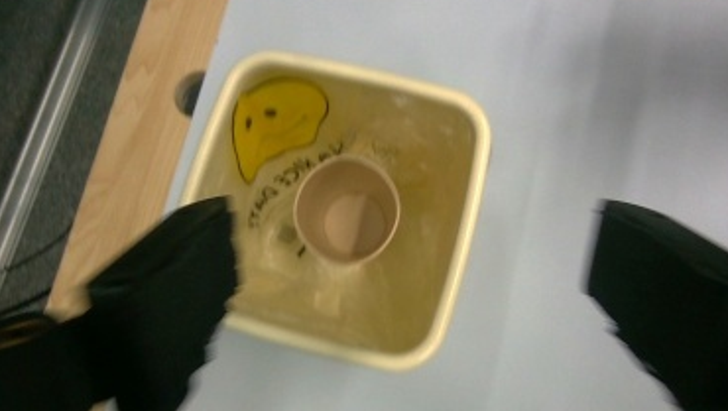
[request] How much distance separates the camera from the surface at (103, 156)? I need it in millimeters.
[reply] 434 mm
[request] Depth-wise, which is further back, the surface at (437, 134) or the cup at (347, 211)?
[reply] the cup at (347, 211)
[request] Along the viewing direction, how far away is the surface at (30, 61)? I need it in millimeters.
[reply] 1211 mm
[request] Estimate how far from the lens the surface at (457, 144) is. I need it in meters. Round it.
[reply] 0.26 m
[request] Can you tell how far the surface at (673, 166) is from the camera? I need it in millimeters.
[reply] 364 mm
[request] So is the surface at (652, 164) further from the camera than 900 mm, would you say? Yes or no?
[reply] no
